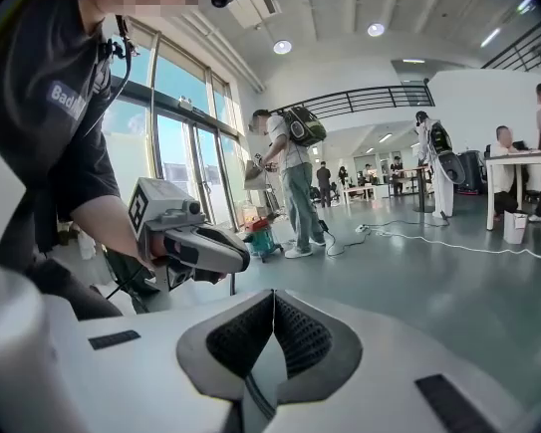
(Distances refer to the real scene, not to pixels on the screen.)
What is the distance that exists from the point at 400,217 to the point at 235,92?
212.14 inches

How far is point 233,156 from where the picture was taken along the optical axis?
153.35 inches

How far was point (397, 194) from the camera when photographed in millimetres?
4231

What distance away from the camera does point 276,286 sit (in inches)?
43.79

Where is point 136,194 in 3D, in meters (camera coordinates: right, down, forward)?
(-0.191, -0.032, 0.174)

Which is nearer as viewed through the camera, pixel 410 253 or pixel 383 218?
pixel 410 253

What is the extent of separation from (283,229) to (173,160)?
2263 mm

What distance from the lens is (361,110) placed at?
3816mm

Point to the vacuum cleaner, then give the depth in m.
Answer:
[259,239], 1.643 m

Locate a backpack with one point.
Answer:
(305, 127)

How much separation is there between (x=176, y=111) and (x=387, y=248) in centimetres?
369.0

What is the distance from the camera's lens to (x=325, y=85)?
4.02m

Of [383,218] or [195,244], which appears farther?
[383,218]

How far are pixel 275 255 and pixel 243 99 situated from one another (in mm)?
4966

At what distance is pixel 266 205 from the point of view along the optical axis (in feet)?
15.49

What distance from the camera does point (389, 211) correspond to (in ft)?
8.28

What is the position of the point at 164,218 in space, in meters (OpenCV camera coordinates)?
(-0.136, 0.002, 0.171)

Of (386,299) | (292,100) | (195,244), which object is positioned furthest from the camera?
(292,100)

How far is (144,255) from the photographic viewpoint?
16.4 cm
